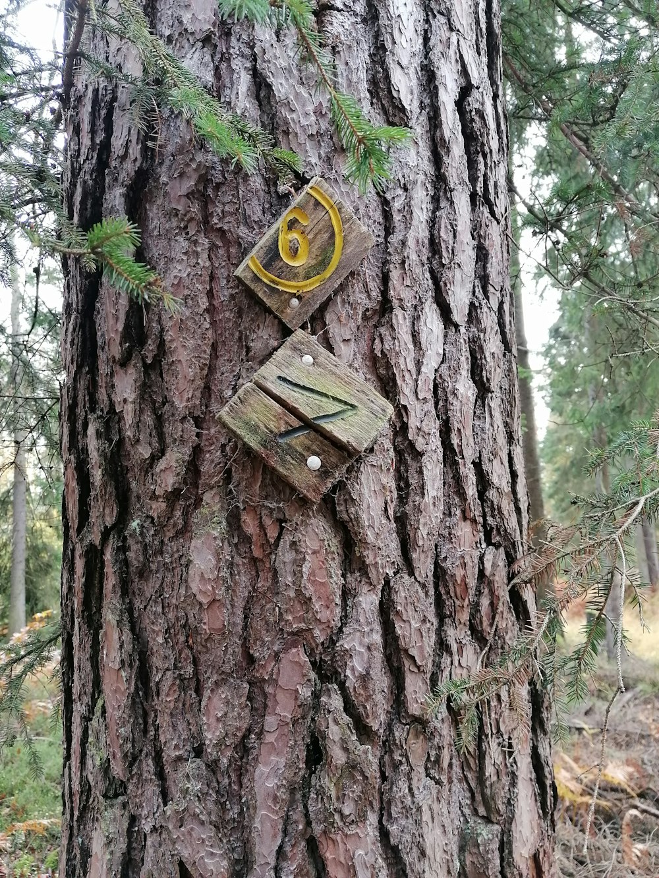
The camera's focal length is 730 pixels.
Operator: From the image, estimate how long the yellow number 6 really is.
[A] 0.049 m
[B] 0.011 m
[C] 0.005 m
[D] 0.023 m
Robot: A
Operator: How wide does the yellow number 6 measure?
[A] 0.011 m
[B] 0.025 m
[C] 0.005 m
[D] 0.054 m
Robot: B
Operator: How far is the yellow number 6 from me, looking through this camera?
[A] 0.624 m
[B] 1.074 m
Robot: A
